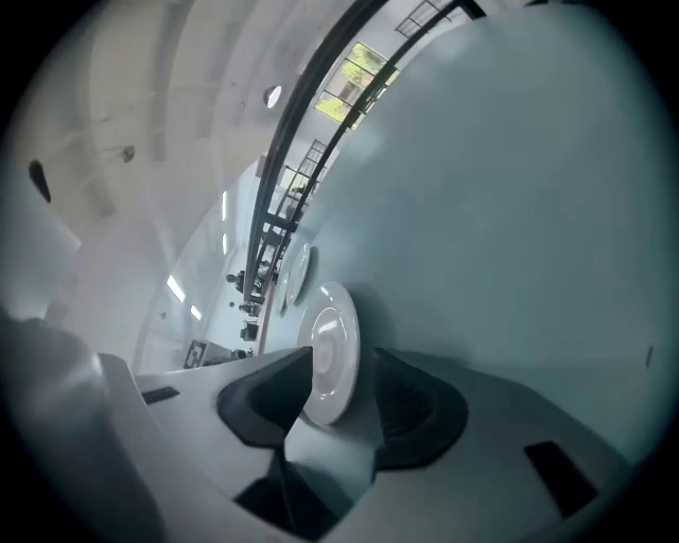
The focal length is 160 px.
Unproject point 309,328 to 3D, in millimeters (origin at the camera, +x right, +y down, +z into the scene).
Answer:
(-49, 86, 232)

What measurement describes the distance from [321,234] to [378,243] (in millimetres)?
222

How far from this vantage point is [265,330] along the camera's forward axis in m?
1.128

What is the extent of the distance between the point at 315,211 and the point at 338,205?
219mm

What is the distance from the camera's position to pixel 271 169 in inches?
25.34

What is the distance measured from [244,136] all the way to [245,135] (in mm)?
116

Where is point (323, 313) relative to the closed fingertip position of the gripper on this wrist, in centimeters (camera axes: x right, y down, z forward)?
(-1.8, 0.4, 10.4)

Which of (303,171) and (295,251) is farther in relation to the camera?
(303,171)

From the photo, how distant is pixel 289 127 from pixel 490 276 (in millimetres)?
783

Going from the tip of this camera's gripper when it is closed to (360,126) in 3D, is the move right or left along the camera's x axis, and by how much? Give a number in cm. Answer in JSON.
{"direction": "right", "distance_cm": 6.5}

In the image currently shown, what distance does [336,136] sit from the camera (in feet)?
1.816

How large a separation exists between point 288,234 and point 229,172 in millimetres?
3505

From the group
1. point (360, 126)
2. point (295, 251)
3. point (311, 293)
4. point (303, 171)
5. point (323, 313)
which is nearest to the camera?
point (323, 313)

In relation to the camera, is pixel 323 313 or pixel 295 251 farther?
pixel 295 251

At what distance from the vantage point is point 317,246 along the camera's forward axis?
36.1 cm

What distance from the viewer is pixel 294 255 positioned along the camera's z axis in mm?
614

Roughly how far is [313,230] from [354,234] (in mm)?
265

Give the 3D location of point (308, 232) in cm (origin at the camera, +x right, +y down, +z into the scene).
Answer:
(-10.9, -12.6, 51.2)

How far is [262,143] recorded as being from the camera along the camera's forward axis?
3997mm

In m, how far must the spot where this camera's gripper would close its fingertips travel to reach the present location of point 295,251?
0.557

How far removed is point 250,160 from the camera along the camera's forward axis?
345.4 centimetres

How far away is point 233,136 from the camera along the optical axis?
3291 millimetres

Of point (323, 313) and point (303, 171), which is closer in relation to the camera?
point (323, 313)

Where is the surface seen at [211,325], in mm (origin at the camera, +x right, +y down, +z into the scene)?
(-5505, 2288, 5532)

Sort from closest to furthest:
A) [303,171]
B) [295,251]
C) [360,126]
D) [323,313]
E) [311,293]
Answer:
[323,313] < [311,293] < [360,126] < [295,251] < [303,171]

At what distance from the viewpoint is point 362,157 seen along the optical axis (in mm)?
297
